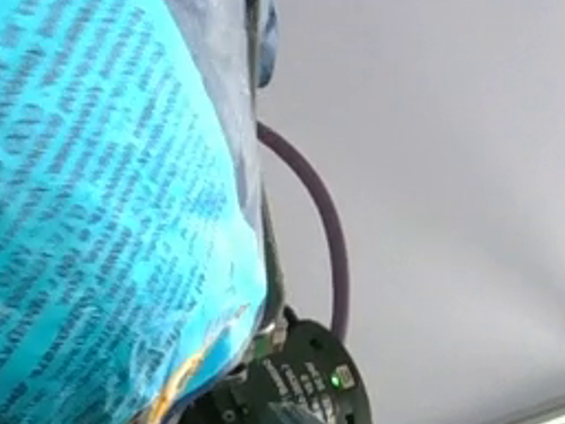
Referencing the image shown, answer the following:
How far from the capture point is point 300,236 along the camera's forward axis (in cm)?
84.6

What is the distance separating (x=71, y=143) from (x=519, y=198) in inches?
33.46

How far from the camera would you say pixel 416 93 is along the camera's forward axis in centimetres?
85.2

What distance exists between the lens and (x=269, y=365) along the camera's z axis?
314 mm

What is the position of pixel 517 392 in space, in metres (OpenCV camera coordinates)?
(0.222, 0.179, 0.989)

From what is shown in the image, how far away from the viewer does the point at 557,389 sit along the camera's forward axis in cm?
100.3

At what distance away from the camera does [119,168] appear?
10.7 cm

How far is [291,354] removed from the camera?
321 mm

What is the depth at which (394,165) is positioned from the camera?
865 mm

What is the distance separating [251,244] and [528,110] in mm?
781

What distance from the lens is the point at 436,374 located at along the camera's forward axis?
0.95m

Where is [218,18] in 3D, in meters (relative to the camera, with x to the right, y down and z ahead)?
(-0.009, -0.024, 0.124)

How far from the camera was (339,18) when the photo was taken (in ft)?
2.65

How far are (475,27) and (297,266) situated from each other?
0.796ft

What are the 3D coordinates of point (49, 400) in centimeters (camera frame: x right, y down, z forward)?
(-2.7, 2.2, 10.9)
